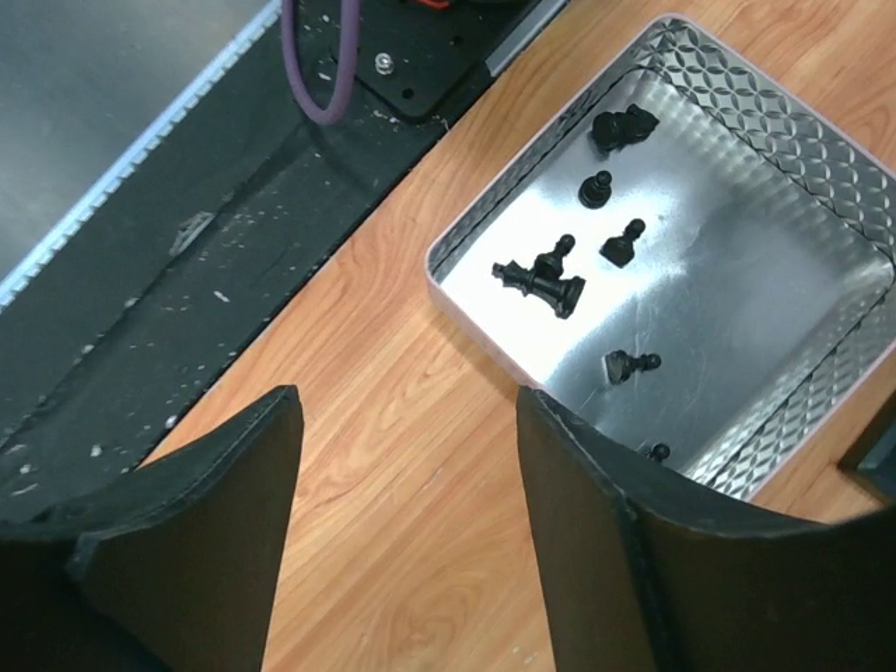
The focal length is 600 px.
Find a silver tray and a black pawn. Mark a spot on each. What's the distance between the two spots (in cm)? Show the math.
Silver tray: at (798, 255), depth ≈ 29.9 cm
Black pawn: at (616, 251), depth ≈ 29.9 cm
Offset in the image plane ≈ 9.2 cm
Depth offset = 29.9 − 29.9 = 0.0 cm
Total distance = √(offset in the image plane² + depth offset²) = √(9.2² + 0.0²) = 9.2 cm
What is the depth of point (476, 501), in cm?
30.1
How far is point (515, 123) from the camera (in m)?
0.326
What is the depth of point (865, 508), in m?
0.284
